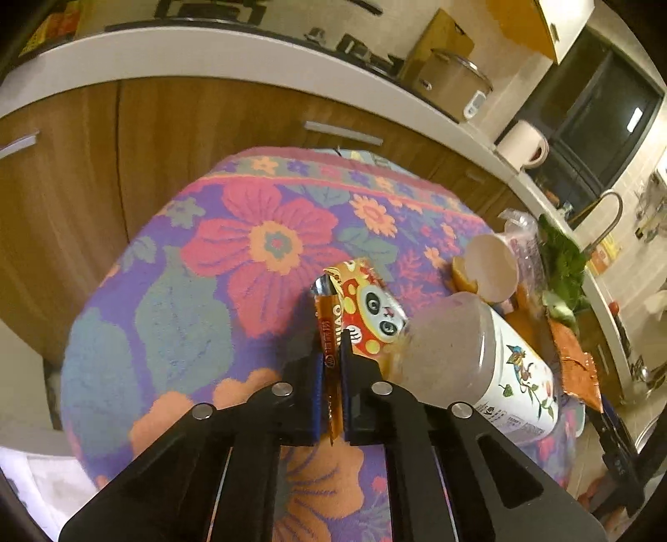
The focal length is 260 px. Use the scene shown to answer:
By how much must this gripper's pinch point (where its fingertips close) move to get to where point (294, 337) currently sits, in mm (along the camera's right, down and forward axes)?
(-22, 0, 11)

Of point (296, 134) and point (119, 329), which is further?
point (296, 134)

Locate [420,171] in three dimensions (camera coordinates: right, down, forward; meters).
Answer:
(0.184, -0.222, 0.496)

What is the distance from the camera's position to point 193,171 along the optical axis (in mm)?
266

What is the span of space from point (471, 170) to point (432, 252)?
0.498 meters

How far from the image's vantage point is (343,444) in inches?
4.49

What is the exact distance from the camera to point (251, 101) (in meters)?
0.227

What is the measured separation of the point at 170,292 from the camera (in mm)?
122

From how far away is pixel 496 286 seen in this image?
8.39 inches

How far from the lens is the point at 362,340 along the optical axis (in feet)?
0.463

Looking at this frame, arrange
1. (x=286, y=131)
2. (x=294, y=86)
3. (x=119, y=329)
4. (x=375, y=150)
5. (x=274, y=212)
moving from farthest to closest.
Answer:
(x=375, y=150)
(x=286, y=131)
(x=294, y=86)
(x=274, y=212)
(x=119, y=329)

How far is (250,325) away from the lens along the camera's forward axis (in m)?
0.134

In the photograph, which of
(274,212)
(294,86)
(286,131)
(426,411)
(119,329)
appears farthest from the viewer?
(286,131)

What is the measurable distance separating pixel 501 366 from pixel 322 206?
0.612ft

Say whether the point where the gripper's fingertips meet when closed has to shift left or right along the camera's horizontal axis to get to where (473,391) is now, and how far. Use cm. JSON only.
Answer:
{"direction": "right", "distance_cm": 6.0}

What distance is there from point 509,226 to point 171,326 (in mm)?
257

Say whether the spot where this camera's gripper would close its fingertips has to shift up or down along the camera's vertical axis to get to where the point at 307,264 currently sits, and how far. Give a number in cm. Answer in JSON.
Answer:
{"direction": "up", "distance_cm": 4.3}

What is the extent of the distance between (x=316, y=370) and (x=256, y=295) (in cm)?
7.2

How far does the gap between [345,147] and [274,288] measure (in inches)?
11.32

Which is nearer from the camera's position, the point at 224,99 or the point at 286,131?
the point at 224,99

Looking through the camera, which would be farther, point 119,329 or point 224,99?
point 224,99

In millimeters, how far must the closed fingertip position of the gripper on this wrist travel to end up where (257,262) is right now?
71

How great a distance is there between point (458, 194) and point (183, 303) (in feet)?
2.487

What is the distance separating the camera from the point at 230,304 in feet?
0.446

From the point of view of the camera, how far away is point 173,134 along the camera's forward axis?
0.690 ft

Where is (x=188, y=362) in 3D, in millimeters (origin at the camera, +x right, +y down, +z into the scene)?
(-72, 43, 107)

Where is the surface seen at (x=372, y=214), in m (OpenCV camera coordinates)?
(0.039, -0.062, 0.250)
